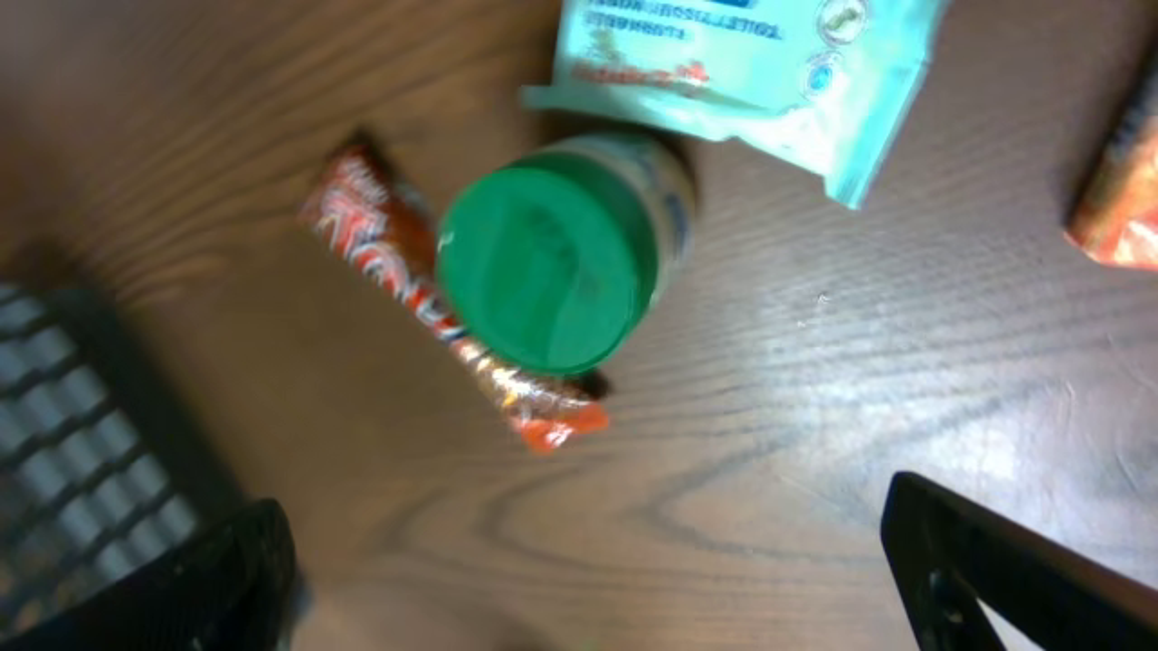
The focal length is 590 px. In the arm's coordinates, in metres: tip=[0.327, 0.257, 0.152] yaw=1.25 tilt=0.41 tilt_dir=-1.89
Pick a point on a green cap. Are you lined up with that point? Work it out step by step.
Green cap: at (549, 255)
Going straight down, the gripper lands at: (742, 254)
Error right in the image ≈ -0.043 m
Error up in the image ≈ 0.018 m
Image right, in the arm's axes = (cos(yaw), sin(yaw)) = (cos(1.25), sin(1.25)) = (0.315, 0.949)
Image up, in the arm's axes = (-sin(yaw), cos(yaw)) = (-0.949, 0.315)
Move = error right * image right + error up * image up = -0.043 * (0.315, 0.949) + 0.018 * (-0.949, 0.315) = (-0.031, -0.035) m
New position = tip + move = (0.327, 0.257) + (-0.031, -0.035) = (0.296, 0.222) m
Distance to move = sqrt((-0.031)^2 + (-0.035)^2) = 0.047 m
Lined up (within 0.02 m)? 0.047 >= 0.02, so no
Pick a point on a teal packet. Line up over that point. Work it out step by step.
Teal packet: at (789, 75)
Going straight down, the gripper lands at: (742, 254)
Error right in the image ≈ 0.012 m
Error up in the image ≈ 0.066 m
Image right, in the arm's axes = (cos(yaw), sin(yaw)) = (cos(1.25), sin(1.25)) = (0.315, 0.949)
Image up, in the arm's axes = (-sin(yaw), cos(yaw)) = (-0.949, 0.315)
Move = error right * image right + error up * image up = 0.012 * (0.315, 0.949) + 0.066 * (-0.949, 0.315) = (-0.059, 0.032) m
New position = tip + move = (0.327, 0.257) + (-0.059, 0.032) = (0.268, 0.289) m
Distance to move = sqrt((-0.059)^2 + 0.032^2) = 0.067 m
Lined up already (within 0.02 m)? 0.067 >= 0.02, so no
